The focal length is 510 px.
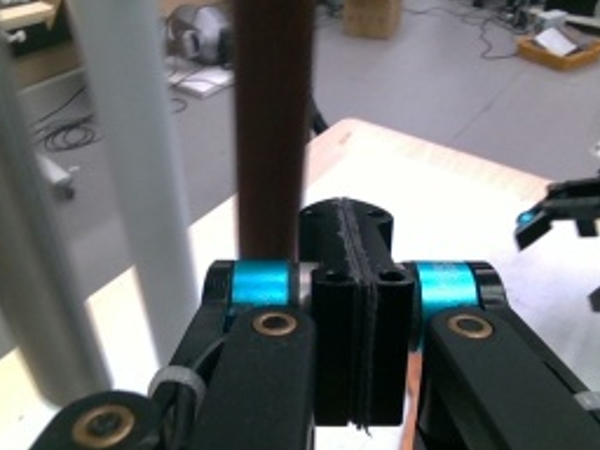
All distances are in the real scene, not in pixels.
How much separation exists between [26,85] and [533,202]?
2516 millimetres

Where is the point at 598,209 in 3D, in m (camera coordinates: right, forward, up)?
(0.267, 0.457, 0.014)

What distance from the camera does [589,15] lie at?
10.438ft

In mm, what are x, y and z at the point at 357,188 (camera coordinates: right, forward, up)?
(81, 724, 52)

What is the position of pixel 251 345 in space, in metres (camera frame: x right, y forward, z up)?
(-0.006, 0.066, -0.016)

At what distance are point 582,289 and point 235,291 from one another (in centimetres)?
59.5

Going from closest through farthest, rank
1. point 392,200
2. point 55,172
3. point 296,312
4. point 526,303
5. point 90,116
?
point 296,312 → point 526,303 → point 392,200 → point 55,172 → point 90,116

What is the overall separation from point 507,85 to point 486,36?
0.725 metres

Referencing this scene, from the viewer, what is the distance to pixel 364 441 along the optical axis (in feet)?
1.422

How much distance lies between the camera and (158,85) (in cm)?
13.0

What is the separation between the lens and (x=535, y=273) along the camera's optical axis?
0.596 metres

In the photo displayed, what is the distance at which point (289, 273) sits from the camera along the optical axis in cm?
8.8

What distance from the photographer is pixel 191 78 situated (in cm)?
247.0

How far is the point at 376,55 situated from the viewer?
2.867 metres

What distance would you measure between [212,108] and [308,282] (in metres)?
2.323

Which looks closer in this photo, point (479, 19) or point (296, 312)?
point (296, 312)

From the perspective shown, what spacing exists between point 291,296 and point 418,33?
3.369 metres

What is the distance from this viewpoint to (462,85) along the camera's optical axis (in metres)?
2.524

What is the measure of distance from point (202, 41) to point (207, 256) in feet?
7.088

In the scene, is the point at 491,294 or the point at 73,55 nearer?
the point at 491,294

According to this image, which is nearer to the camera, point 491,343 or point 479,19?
point 491,343

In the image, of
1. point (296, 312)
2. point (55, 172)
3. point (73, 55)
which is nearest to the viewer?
point (296, 312)

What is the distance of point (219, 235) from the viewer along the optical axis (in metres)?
0.659
